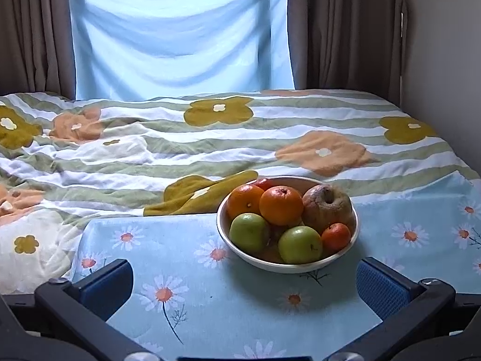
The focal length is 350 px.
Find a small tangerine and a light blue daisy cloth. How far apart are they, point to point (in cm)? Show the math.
Small tangerine: pixel (336, 236), depth ≈ 42.4 cm
Light blue daisy cloth: pixel (194, 307), depth ≈ 40.0 cm
Gap across the image ≈ 19.5 cm
Depth gap = 42.4 − 40.0 = 2.4 cm
Distance = √(gap across the image² + depth gap²) = √(19.5² + 2.4²) = 19.6 cm
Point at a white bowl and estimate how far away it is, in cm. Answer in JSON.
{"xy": [250, 261], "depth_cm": 42.0}
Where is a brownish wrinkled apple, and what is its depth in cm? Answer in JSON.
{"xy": [326, 207], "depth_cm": 45.2}
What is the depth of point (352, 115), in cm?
129.8
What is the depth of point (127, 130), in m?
1.220
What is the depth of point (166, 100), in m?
1.430
